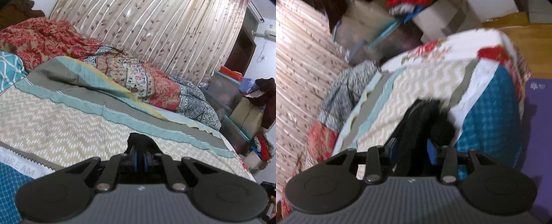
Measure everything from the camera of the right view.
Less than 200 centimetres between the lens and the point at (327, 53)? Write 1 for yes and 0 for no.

1

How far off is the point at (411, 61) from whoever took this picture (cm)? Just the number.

46

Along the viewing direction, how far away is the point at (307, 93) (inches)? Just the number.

41

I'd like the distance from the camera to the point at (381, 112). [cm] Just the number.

40

